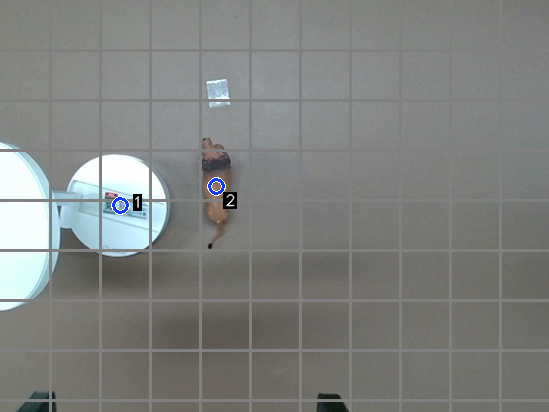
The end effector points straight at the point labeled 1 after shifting 3.9 inches left and 2.7 inches up.
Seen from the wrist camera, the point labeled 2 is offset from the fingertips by 0.4 inches right.
